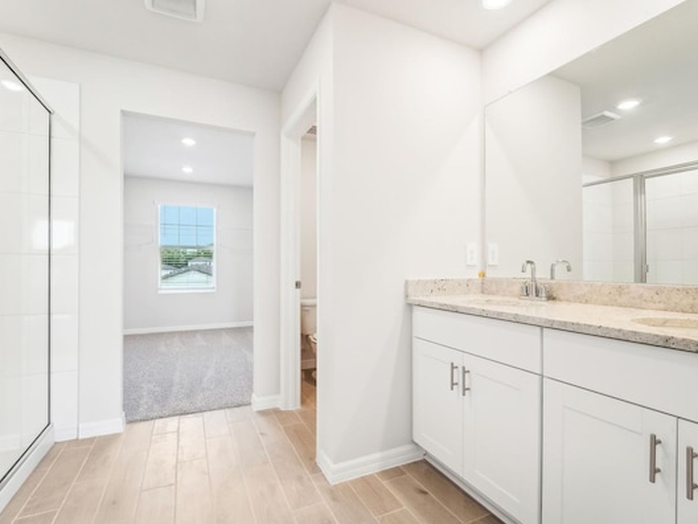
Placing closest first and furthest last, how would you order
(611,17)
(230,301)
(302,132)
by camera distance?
(611,17)
(302,132)
(230,301)

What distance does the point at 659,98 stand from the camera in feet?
4.94

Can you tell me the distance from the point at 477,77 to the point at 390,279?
1.45 metres

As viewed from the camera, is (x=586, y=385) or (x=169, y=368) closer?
(x=586, y=385)

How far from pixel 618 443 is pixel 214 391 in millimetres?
2823

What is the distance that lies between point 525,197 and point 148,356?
171 inches

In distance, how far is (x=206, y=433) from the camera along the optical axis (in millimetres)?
2204

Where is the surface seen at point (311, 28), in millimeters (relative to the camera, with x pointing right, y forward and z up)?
(-225, 1975, 1366)

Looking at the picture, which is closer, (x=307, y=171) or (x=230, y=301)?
(x=307, y=171)

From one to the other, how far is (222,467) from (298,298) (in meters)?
1.18

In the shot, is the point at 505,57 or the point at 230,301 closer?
the point at 505,57

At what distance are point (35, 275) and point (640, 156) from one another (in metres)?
3.15

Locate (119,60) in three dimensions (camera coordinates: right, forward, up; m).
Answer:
(-1.55, 2.24, 1.36)

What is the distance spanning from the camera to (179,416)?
8.04 feet

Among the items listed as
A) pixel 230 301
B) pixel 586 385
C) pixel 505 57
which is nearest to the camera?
pixel 586 385

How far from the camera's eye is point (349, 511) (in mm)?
1510

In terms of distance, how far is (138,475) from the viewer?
1736 mm

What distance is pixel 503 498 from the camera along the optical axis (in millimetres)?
1377

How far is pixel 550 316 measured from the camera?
4.07 ft

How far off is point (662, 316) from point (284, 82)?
2.61 meters

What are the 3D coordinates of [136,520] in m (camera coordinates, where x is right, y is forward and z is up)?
(-0.90, 1.42, -1.09)

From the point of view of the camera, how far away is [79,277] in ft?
6.99

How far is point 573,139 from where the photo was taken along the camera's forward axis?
71.6 inches
